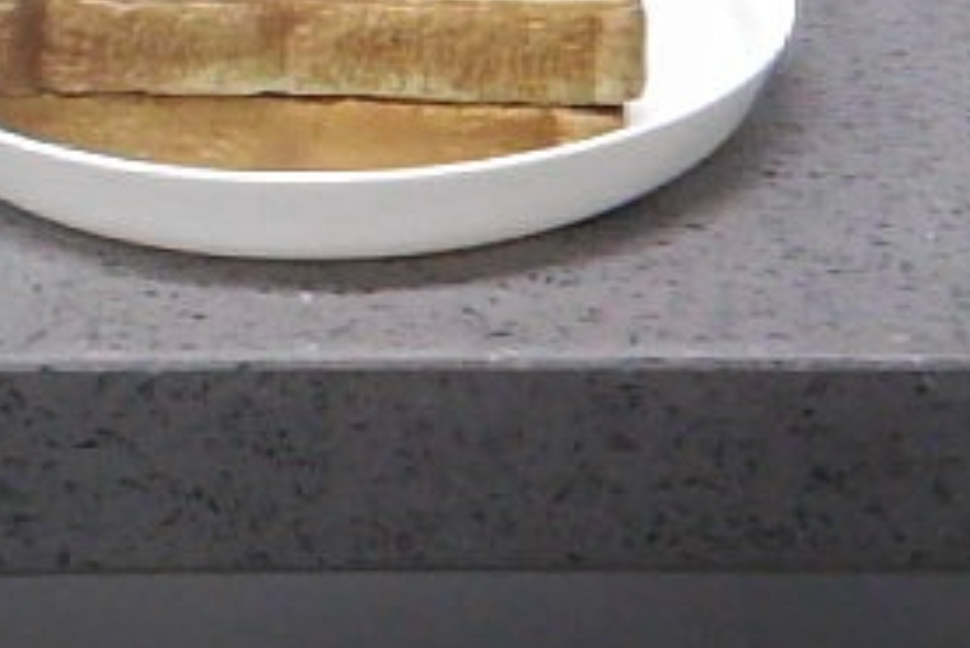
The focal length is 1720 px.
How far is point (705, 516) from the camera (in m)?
0.270
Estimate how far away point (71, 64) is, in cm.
29.3
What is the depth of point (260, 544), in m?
0.272
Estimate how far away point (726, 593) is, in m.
0.302
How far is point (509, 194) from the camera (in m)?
0.274
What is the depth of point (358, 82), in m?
0.291
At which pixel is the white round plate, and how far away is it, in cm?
(716, 12), 37.2 cm
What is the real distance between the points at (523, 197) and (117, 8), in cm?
7.6
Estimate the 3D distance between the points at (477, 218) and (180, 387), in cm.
5.4
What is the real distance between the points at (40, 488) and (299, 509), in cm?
4.0
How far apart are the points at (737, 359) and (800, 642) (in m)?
0.075
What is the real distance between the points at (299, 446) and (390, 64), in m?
0.066
